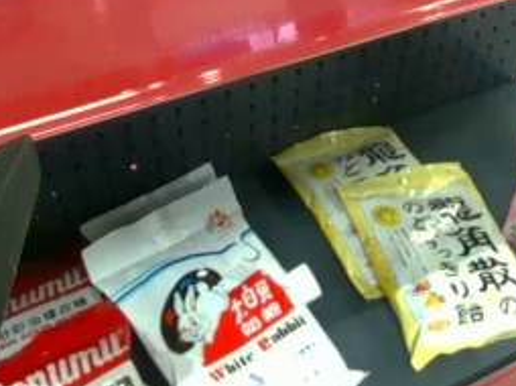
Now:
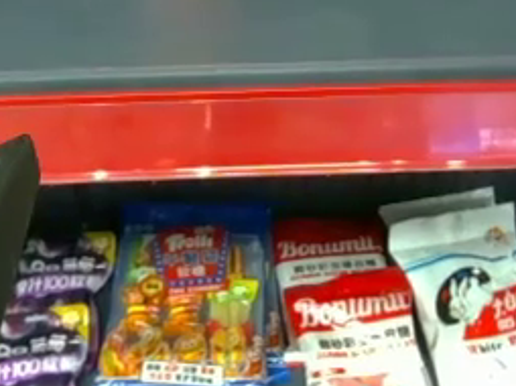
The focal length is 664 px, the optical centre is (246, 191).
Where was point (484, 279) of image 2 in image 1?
[214, 280]
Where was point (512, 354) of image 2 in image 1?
[267, 361]
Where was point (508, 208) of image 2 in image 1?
[224, 181]
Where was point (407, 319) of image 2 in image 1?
[127, 366]
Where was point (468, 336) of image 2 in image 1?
[209, 359]
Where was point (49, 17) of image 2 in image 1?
out of view
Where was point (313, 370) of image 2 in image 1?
out of view
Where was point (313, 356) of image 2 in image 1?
out of view
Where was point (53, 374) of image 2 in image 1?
out of view
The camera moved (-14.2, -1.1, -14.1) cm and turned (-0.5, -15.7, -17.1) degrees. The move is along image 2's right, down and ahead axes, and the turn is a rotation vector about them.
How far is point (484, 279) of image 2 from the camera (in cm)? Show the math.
Same point in image 1: (214, 280)
Lens distortion: small
Corrected for the turn = (214, 280) rotated by (0.5, 15.7, 17.1) degrees = (371, 290)
Disparity in x = 371 - 484 = -113 px
Pixels from centre = 371 - 246 = 125 px
Depth = (focal length · move right - pixels from centre · move ahead) / disparity = (664 · (-14.2) - 125 · (-14.1)) / (-113) = (-9428.8 - (-1762.5)) / (-113) = -7666.3 / (-113) = 67.8 cm
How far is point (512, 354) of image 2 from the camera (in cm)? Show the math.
Same point in image 1: (267, 361)
Lens distortion: small
Corrected for the turn = (267, 361) rotated by (0.5, 15.7, 17.1) degrees = (399, 387)
Disparity in x = 399 - 512 = -113 px
Pixels from centre = 399 - 246 = 153 px
Depth = (focal length · move right - pixels from centre · move ahead) / disparity = (664 · (-14.2) - 153 · (-14.1)) / (-113) = (-9428.8 - (-2157.3)) / (-113) = -7271.5 / (-113) = 64.3 cm
